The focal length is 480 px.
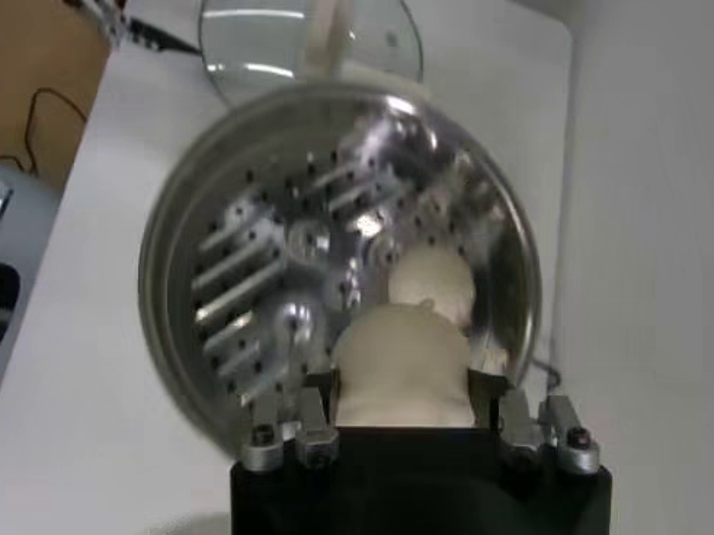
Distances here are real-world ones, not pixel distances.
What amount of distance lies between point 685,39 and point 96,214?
26.26 inches

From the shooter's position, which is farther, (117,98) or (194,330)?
(117,98)

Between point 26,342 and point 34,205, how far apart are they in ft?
2.038

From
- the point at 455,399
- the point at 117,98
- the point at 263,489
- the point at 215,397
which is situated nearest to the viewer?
the point at 263,489

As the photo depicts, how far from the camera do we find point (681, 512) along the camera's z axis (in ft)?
1.295

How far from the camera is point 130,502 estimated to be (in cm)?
47.5

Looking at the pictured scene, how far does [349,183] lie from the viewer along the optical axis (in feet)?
1.412

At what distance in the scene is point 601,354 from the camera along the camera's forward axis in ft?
1.739

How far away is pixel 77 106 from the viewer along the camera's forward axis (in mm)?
1297

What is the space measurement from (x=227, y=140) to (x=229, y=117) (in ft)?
0.077

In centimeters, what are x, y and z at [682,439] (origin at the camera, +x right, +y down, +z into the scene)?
(29.2, 15.4, 40.7)

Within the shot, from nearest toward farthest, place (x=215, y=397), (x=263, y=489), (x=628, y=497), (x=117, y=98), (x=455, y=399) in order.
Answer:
1. (x=263, y=489)
2. (x=455, y=399)
3. (x=215, y=397)
4. (x=628, y=497)
5. (x=117, y=98)

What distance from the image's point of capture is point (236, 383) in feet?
1.243

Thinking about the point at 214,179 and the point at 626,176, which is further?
the point at 626,176

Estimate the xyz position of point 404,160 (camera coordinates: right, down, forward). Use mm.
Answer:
(44, -98, 434)

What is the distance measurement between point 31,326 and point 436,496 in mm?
499

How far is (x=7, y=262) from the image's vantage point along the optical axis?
94.5cm

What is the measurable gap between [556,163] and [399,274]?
0.383 meters

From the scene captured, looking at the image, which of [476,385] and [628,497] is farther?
[628,497]

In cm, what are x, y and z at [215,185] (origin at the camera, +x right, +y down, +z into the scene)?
(-11.6, -6.8, 40.1)

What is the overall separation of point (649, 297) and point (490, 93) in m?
0.342

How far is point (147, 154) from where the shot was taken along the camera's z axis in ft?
1.773

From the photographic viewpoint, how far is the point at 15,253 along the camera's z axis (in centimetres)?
95.1
